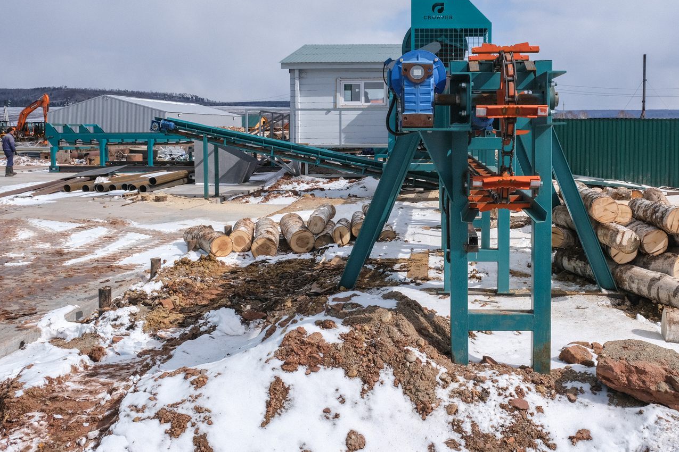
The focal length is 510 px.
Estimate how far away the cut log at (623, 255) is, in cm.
644.1
